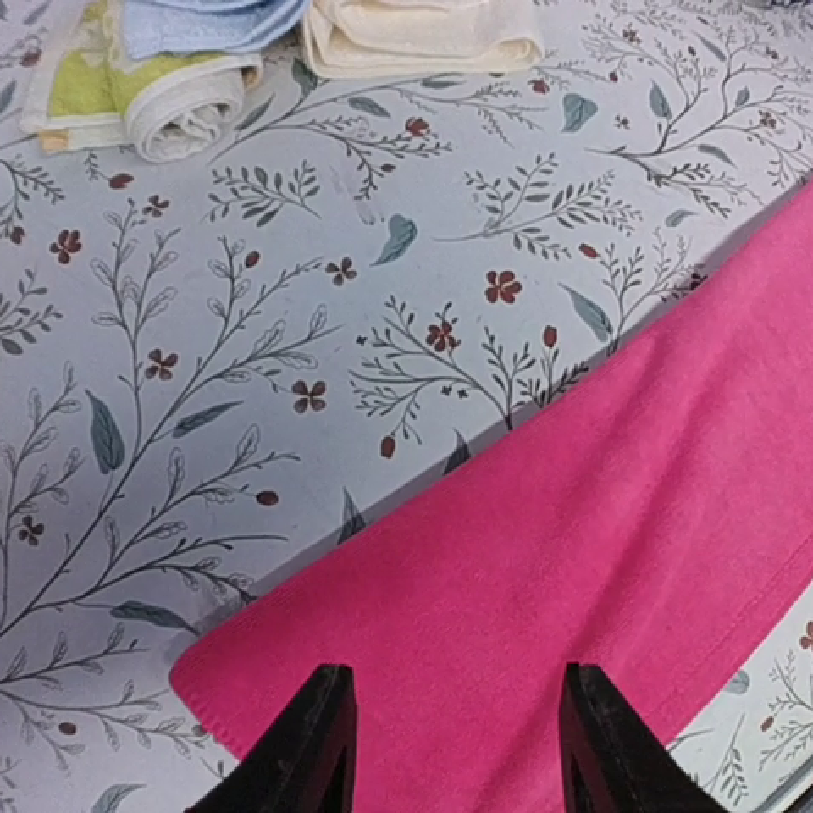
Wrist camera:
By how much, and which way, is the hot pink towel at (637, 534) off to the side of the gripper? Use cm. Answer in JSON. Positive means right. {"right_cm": 7.3}
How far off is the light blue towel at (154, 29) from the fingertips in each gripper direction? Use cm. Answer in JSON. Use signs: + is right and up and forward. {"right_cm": -12.5, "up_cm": 14.6, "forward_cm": 16.6}
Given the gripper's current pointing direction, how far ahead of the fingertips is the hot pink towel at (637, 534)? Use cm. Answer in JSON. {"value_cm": 11.7}
